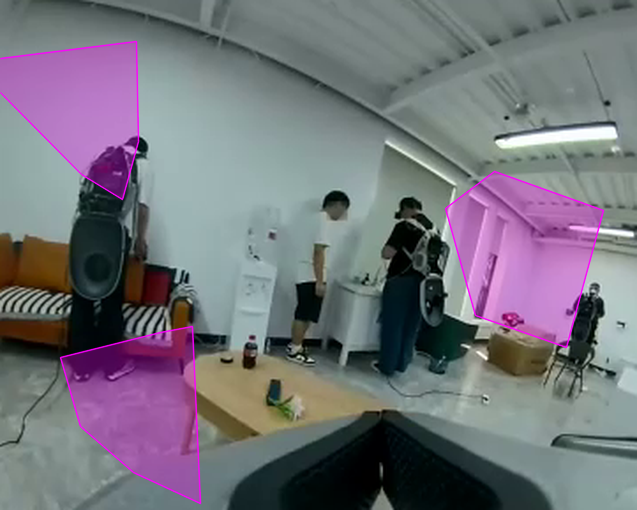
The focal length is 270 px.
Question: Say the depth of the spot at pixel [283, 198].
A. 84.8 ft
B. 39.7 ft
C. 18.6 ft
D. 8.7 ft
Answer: D.

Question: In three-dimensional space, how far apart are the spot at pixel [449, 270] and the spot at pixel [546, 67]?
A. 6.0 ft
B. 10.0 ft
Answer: B.

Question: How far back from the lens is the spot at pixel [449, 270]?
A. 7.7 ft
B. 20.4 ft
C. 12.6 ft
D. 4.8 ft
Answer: C.

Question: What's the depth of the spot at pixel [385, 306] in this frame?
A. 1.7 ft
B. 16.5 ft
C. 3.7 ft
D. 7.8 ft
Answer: D.

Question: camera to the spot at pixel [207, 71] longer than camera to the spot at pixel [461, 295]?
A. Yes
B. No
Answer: B.

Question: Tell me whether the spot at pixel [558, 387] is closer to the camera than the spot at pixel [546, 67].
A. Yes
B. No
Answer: B.

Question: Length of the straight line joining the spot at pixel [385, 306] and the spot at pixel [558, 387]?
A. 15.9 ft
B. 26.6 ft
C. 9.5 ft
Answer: C.

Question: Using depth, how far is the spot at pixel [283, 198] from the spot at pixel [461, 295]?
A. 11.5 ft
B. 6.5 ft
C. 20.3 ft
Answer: A.

